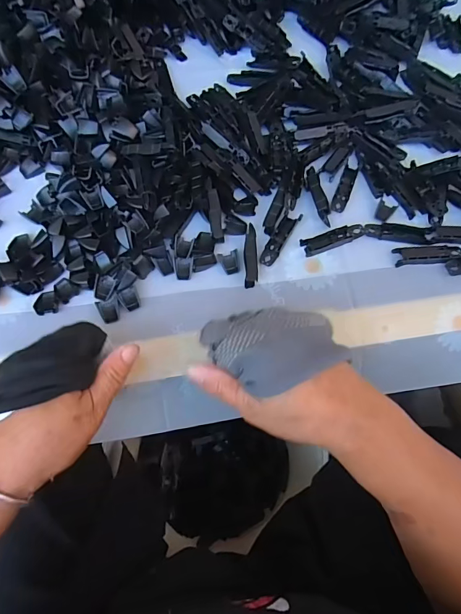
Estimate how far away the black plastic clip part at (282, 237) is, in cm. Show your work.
Edge pixels: (300, 215), (268, 266)
Actual size ~ 5.9 cm
Apparent size = sqrt((300 - 268)**2 + (266 - 215)**2) = 60 px
Focal length ~ 400 px
Distance = focal length * actual size / apparent size = 400 * 5.9 / 60 = 39.3 cm
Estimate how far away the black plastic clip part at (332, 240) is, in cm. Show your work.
Edge pixels: (304, 249), (364, 228)
Actual size ~ 6.2 cm
Apparent size = sqrt((364 - 304)**2 + (249 - 228)**2) = 64 px
Distance = focal length * actual size / apparent size = 400 * 6.2 / 64 = 38.8 cm
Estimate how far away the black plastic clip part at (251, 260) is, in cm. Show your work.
Edge pixels: (249, 223), (251, 287)
Actual size ~ 6.1 cm
Apparent size = sqrt((251 - 249)**2 + (287 - 223)**2) = 64 px
Distance = focal length * actual size / apparent size = 400 * 6.1 / 64 = 38.1 cm
